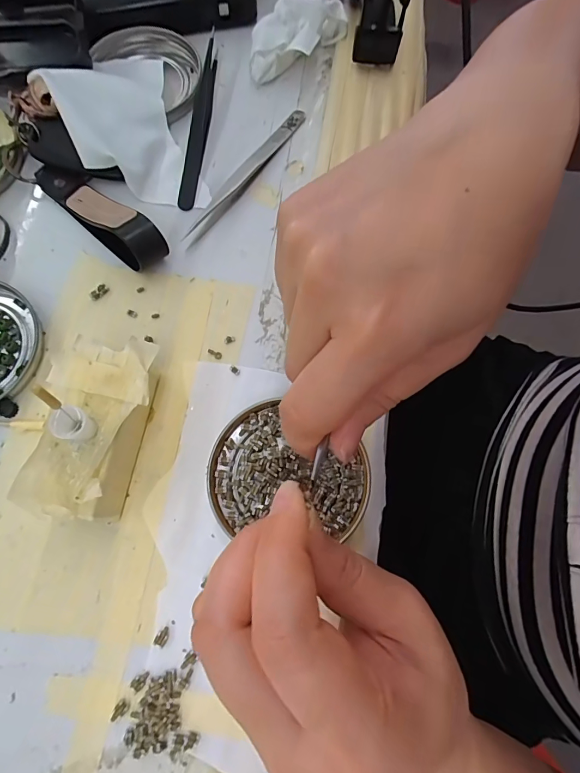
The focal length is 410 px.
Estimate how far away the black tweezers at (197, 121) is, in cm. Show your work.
Opposite edges: (213, 33), (184, 211)
Physical span across the view ≈ 11.9 cm
Span in pixels = √((213 − 184)² + (211 − 33)²) = 180 px
Distance = focal length × physical span / span in pixels = 410 × 11.9 / 180 = 27.1 cm
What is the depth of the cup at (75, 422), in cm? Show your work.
Opposite edges: (47, 424), (96, 424)
Physical span across the view ≈ 2.1 cm
Span in pixels = 96 − 47 = 49 px
Distance = focal length × physical span / span in pixels = 410 × 2.1 / 49 = 17.6 cm
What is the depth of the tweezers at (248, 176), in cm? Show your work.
Opposite edges: (303, 111), (182, 245)
Physical span across the view ≈ 11.5 cm
Span in pixels = √((303 − 182)² + (245 − 111)²) = 181 px
Distance = focal length × physical span / span in pixels = 410 × 11.5 / 181 = 26.0 cm
